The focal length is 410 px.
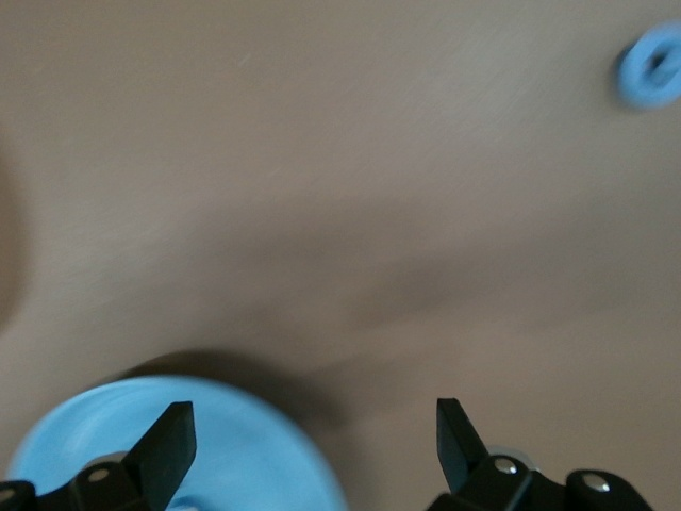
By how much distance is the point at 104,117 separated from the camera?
0.218m

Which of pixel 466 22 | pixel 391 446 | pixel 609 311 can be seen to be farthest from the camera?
pixel 391 446

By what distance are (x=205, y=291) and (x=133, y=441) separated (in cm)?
10.5

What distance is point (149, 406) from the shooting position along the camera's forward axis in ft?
0.778

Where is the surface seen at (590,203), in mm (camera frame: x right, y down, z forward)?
(127, -27, 210)

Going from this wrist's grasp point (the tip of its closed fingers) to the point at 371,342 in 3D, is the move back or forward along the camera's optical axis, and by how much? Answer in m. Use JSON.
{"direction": "forward", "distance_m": 0.069}

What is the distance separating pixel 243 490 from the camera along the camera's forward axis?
9.81 inches

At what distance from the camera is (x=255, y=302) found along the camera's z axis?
0.765 ft

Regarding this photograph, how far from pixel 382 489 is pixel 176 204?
0.209 meters

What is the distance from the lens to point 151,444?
0.118 m

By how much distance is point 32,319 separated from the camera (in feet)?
0.803

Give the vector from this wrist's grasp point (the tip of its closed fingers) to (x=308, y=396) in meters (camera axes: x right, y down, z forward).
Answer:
(-0.010, 0.022, 0.079)

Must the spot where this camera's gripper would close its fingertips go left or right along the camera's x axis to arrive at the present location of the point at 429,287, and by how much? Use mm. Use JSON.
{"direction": "right", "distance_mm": 58}

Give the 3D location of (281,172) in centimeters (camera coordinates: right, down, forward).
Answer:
(-3.2, -4.5, 21.8)

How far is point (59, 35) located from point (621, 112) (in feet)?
0.944

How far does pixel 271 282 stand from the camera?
230mm

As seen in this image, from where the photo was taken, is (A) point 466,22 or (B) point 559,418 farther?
(B) point 559,418

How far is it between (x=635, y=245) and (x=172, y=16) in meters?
0.265

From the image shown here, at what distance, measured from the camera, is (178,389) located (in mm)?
228

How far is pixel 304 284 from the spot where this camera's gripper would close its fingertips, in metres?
0.080

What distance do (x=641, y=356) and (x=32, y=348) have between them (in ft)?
1.161

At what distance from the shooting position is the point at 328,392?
0.791 ft

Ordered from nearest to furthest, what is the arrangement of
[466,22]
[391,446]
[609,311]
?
[466,22]
[609,311]
[391,446]

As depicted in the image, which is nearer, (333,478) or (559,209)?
(559,209)

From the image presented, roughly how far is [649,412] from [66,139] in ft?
1.173

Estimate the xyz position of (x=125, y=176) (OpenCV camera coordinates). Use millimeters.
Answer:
(-119, -44, 224)
